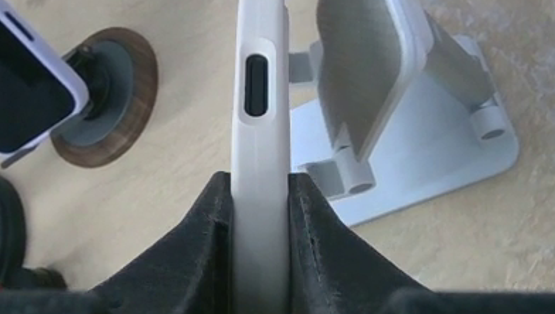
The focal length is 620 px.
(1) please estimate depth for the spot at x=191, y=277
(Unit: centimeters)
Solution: 8.5 cm
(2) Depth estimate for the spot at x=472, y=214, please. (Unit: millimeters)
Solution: 260 mm
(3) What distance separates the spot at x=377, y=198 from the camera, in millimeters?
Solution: 278 mm
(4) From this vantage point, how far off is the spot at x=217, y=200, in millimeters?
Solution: 122 mm
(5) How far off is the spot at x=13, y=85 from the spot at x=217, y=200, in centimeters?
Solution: 23.5 cm
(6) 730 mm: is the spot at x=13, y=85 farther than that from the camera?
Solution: no
